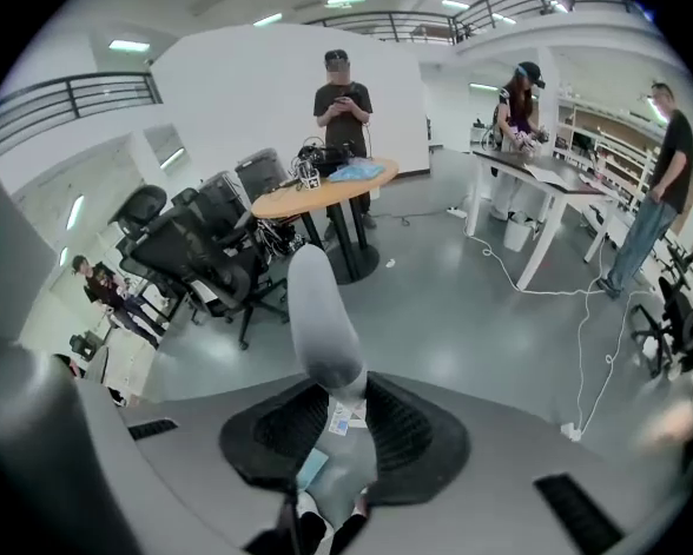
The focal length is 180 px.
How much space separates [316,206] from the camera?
82.6 centimetres

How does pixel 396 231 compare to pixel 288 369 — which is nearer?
pixel 288 369

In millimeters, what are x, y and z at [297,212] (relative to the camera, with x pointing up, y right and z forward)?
(323, -242, 844)

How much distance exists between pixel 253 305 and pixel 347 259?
34.06 inches

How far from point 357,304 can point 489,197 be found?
8.270 ft

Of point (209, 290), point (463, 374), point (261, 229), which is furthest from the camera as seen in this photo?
point (261, 229)

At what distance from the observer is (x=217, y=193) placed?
227.6cm

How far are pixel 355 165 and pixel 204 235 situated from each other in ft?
3.05

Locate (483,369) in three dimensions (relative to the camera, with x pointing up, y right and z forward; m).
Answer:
(-0.509, 0.771, 0.780)

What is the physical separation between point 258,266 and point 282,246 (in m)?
0.88

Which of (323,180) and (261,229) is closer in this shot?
(323,180)

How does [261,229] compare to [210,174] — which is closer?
[261,229]

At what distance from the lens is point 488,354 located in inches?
32.61

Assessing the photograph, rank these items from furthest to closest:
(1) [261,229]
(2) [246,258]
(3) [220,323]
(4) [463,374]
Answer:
(1) [261,229] > (3) [220,323] > (2) [246,258] > (4) [463,374]

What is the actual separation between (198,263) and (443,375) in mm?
1540

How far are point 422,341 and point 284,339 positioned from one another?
3.189 ft

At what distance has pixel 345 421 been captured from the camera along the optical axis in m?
0.79

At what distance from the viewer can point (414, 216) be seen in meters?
2.05

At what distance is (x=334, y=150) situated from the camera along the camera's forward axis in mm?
967

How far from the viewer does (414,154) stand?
9.622 ft

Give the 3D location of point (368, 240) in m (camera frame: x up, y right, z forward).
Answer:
(0.395, 0.235, 1.898)

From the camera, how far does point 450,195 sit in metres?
2.29

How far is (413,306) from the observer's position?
3.927 feet
